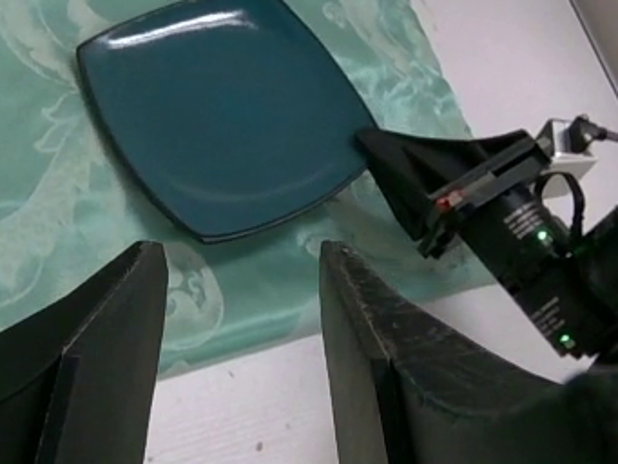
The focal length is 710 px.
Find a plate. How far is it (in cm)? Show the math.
Location: (218, 98)
Opposite edges: (174, 5), (287, 220)
Apparent span = √((287 - 174)² + (220 - 5)²) = 243 px
True span ≈ 18.2 cm
Depth = focal length × true span / apparent span = 710 × 18.2 / 243 = 53.2 cm
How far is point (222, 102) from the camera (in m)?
0.512
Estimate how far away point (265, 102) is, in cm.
52.8
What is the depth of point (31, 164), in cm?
43.9
